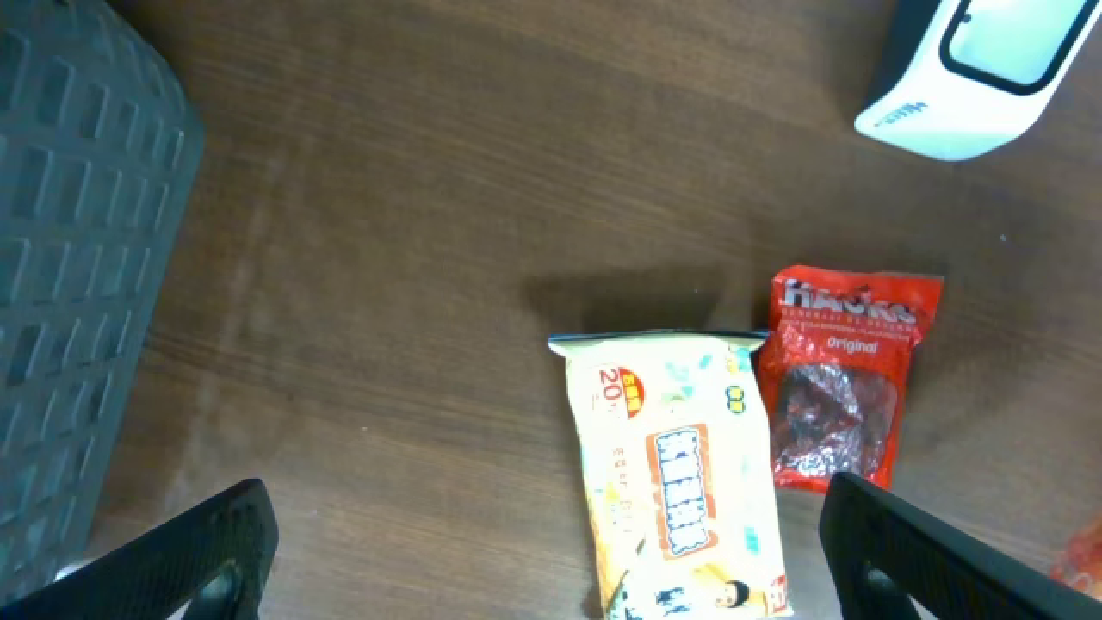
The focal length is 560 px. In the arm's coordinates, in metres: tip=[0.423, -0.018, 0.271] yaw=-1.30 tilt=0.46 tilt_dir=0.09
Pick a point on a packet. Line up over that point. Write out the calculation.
Packet: at (667, 407)
Going straight down, the gripper lands at: (513, 358)
Offset right in the picture ≈ 0.093 m
Offset up in the picture ≈ -0.026 m
Picture right, in the arm's axes = (cos(yaw), sin(yaw)) = (cos(-1.30), sin(-1.30)) = (0.267, -0.964)
Picture up, in the arm's axes = (-sin(yaw), cos(yaw)) = (0.964, 0.267)
Move = offset right × picture right + offset up × picture up = 0.093 × (0.267, -0.964) + (-0.026) × (0.964, 0.267) = (0.000, -0.097) m
New position = tip + move = (0.423, -0.018) + (0.000, -0.097) = (0.423, -0.115) m
Distance to move = √(0.000² + (-0.097)²) = 0.097 m
Lined up before moving (within 0.02 m)? 0.097 ≥ 0.02, so no
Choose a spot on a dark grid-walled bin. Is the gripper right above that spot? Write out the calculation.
Dark grid-walled bin: at (100, 128)
Going straight down, the gripper lands at: (513, 358)
Offset right in the picture ≈ -0.180 m
Offset up in the picture ≈ 0.109 m
Picture right, in the arm's axes = (cos(yaw), sin(yaw)) = (cos(-1.30), sin(-1.30)) = (0.267, -0.964)
Picture up, in the arm's axes = (-sin(yaw), cos(yaw)) = (0.964, 0.267)
Move = offset right × picture right + offset up × picture up = -0.180 × (0.267, -0.964) + 0.109 × (0.964, 0.267) = (0.057, 0.203) m
New position = tip + move = (0.423, -0.018) + (0.057, 0.203) = (0.480, 0.185) m
Distance to move = √(0.057² + 0.203²) = 0.211 m
Lined up (within 0.02 m)? 0.211 ≥ 0.02, so no
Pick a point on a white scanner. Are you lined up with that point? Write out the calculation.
White scanner: at (977, 52)
Going straight down, the gripper lands at: (513, 358)
Offset right in the picture ≈ 0.268 m
Offset up in the picture ≈ 0.186 m
Picture right, in the arm's axes = (cos(yaw), sin(yaw)) = (cos(-1.30), sin(-1.30)) = (0.267, -0.964)
Picture up, in the arm's axes = (-sin(yaw), cos(yaw)) = (0.964, 0.267)
Move = offset right × picture right + offset up × picture up = 0.268 × (0.267, -0.964) + 0.186 × (0.964, 0.267) = (0.251, -0.209) m
New position = tip + move = (0.423, -0.018) + (0.251, -0.209) = (0.674, -0.227) m
Distance to move = √(0.251² + (-0.209)²) = 0.327 m
Lined up (within 0.02 m)? 0.327 ≥ 0.02, so no
